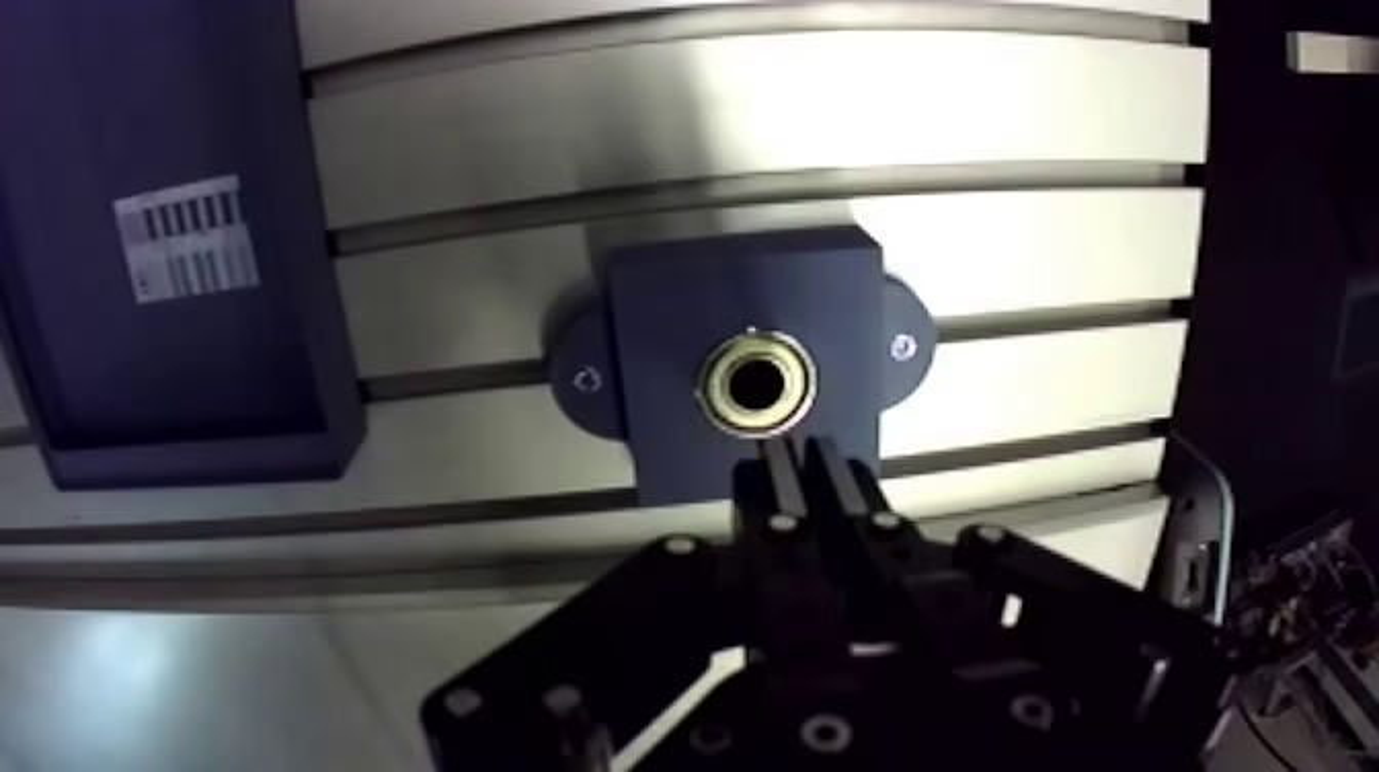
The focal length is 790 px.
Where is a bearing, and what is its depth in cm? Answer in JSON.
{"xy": [719, 384], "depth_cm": 22.0}
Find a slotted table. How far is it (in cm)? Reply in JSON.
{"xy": [1025, 224], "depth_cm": 22.7}
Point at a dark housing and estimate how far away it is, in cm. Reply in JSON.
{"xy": [821, 309], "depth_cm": 21.2}
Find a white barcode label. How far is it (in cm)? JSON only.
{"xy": [183, 235], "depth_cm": 21.0}
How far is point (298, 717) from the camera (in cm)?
29.7
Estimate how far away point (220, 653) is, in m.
0.28
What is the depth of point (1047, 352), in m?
0.25
